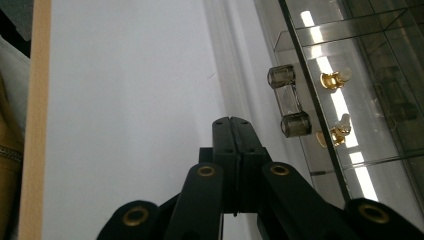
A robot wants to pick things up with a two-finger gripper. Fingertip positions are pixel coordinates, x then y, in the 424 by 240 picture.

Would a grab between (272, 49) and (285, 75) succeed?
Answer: No

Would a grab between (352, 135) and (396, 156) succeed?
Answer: No

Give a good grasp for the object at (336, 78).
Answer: [[303, 77], [319, 121]]

